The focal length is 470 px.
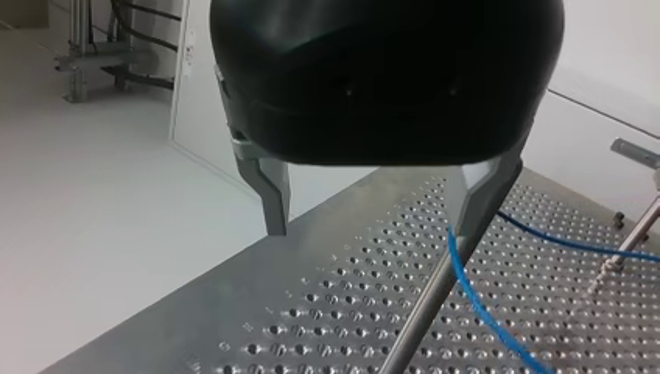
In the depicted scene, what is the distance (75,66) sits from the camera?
1.673 metres

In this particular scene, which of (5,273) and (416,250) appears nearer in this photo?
(416,250)

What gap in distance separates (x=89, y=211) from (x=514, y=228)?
1180mm

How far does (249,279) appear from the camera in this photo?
1.038ft

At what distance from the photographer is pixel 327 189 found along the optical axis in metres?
1.413

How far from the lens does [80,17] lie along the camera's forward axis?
5.467 feet

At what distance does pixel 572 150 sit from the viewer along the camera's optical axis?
102.4cm

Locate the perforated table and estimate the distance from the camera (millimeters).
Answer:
(312, 312), 311 millimeters

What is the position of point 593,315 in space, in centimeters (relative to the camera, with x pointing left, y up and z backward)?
(-22.2, -9.8, -40.8)

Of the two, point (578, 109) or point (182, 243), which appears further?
point (182, 243)

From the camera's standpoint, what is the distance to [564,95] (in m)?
1.006

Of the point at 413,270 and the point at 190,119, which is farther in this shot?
the point at 190,119

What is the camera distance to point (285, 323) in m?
0.295

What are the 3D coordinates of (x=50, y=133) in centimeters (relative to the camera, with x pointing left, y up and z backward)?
(93.1, 22.4, -155.1)

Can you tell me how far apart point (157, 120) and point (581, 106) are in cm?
145.7

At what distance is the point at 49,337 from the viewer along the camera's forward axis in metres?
0.968

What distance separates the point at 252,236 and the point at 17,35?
1570mm

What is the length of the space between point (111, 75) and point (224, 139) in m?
0.699
